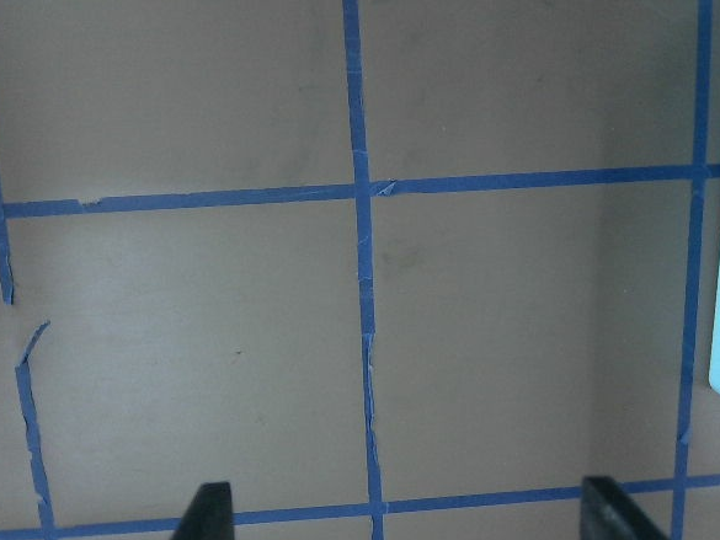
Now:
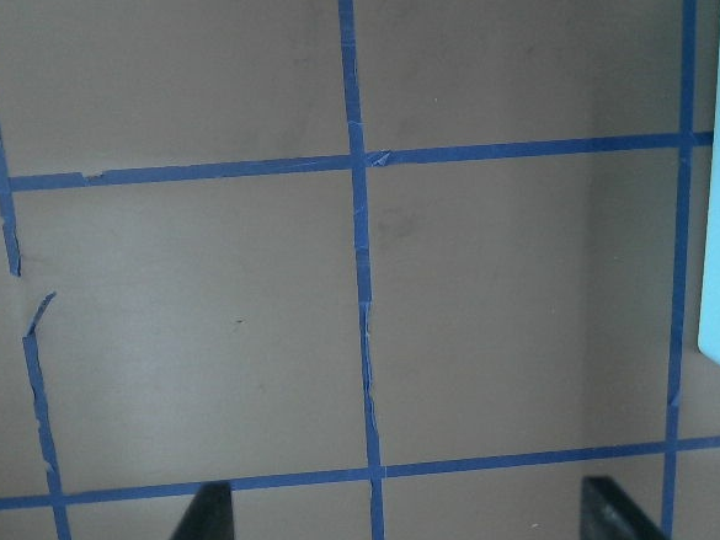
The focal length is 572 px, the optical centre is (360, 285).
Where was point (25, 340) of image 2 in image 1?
[17, 369]
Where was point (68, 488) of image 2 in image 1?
[60, 522]
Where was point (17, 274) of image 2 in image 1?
[10, 303]
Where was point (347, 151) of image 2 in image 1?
[352, 181]
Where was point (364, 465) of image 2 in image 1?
[365, 501]
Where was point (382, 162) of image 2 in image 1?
[387, 192]
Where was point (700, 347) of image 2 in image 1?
[711, 383]
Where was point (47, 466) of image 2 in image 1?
[39, 499]
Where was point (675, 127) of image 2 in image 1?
[688, 159]
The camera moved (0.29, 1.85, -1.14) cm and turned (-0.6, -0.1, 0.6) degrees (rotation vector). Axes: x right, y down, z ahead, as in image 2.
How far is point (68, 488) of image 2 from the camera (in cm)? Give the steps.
In image 1: (60, 522)
Lens distortion: small
Without the rotation = (60, 522) rotated by (0.6, 0.1, -0.6) degrees = (65, 518)
Disparity in y = 518 - 488 = 30 px
Pixels from centre = 518 - 285 = 233 px
Depth = (focal length * move down - pixels from centre * move ahead) / disparity = (572 * 1.85 - 233 * (-1.14)) / 30 = (1058.2 - (-265.62)) / 30 = 1323.82 / 30 = 44.1 cm
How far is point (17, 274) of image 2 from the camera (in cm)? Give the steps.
In image 1: (10, 303)
Lens distortion: small
Without the rotation = (10, 303) rotated by (0.6, 0.1, -0.6) degrees = (12, 301)
Disparity in y = 301 - 274 = 27 px
Pixels from centre = 301 - 285 = 16 px
Depth = (focal length * move down - pixels from centre * move ahead) / disparity = (572 * 1.85 - 16 * (-1.14)) / 27 = (1058.2 - (-18.24)) / 27 = 1076.44 / 27 = 39.9 cm
